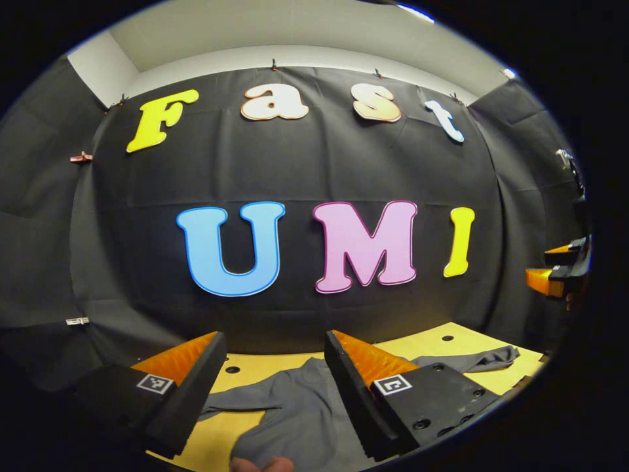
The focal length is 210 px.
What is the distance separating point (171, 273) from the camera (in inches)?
21.68

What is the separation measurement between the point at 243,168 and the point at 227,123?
215 millimetres

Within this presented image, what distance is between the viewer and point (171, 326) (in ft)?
1.893

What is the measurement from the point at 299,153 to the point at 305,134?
8.8cm

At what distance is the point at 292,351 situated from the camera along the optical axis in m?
0.674

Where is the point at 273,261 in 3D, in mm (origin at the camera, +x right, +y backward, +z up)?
(-118, -599, -86)

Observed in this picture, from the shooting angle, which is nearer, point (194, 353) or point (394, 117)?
point (194, 353)

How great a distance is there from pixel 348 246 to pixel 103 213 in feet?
2.924

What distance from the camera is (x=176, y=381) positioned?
57mm

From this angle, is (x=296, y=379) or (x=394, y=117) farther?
(x=394, y=117)

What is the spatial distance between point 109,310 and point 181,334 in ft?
0.991

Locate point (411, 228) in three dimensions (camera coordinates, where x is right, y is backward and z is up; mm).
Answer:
(330, -655, 30)

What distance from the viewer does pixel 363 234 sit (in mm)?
631

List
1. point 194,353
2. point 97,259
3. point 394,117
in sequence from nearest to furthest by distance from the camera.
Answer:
point 194,353 < point 97,259 < point 394,117

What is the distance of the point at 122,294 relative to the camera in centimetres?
48.9

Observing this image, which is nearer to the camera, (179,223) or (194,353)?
(194,353)

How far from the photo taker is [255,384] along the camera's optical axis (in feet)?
1.537

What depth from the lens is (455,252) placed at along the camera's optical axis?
2.262 feet

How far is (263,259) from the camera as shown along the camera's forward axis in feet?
1.948

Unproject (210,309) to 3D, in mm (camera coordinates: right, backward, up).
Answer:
(-334, -592, -280)

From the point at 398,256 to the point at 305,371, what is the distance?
1.711 ft

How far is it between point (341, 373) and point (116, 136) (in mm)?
1030

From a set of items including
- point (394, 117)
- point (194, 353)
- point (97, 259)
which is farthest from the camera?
point (394, 117)
